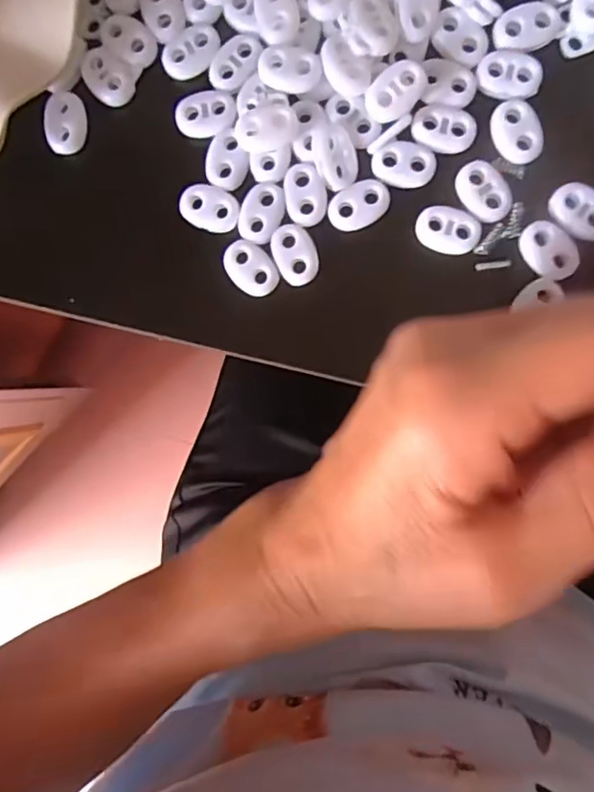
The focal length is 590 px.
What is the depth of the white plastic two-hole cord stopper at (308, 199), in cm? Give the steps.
Endpoints: (300, 163), (310, 227)
Physical size ≈ 2.4 cm
Size in pixels = √((310 - 300)² + (227 - 163)²) = 65 px
Depth = focal length × physical size / size in pixels = 590 × 2.4 / 65 = 21.8 cm
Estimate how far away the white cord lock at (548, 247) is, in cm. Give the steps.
Endpoints: (527, 226), (570, 276)
Physical size ≈ 2.3 cm
Size in pixels = √((570 - 527)² + (276 - 226)²) = 66 px
Depth = focal length × physical size / size in pixels = 590 × 2.3 / 66 = 20.6 cm
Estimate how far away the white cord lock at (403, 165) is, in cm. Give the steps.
Endpoints: (370, 165), (436, 165)
Physical size ≈ 2.4 cm
Size in pixels = 436 - 370 = 66 px
Depth = focal length × physical size / size in pixels = 590 × 2.4 / 66 = 21.5 cm
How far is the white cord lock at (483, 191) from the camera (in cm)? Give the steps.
Endpoints: (460, 169), (506, 215)
Physical size ≈ 2.3 cm
Size in pixels = √((506 - 460)² + (215 - 169)²) = 65 px
Depth = focal length × physical size / size in pixels = 590 × 2.3 / 65 = 20.9 cm
